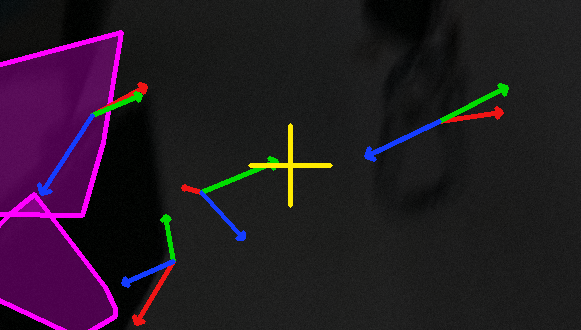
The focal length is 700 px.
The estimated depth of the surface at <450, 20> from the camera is 0.139 meters.
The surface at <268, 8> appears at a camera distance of 0.469 meters.
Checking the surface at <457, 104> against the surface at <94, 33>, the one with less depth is the surface at <457, 104>.
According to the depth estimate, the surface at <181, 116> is 0.395 meters from the camera.
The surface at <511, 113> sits 0.353 meters from the camera.
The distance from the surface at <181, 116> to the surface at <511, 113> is 0.179 meters.
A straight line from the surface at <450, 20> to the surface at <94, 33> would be 0.361 meters long.
